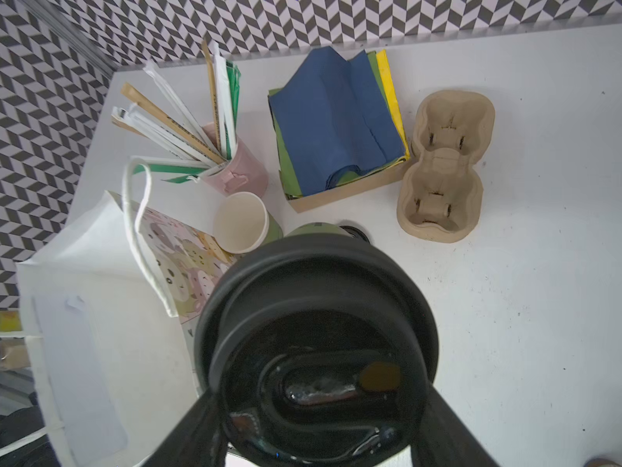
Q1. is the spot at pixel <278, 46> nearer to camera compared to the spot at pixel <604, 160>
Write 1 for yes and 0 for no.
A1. 0

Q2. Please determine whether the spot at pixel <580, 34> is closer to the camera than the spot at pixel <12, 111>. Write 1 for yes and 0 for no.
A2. 1

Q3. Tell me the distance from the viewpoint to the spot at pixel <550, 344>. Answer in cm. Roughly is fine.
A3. 36 centimeters.

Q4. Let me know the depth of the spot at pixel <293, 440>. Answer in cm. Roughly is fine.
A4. 9 centimeters.

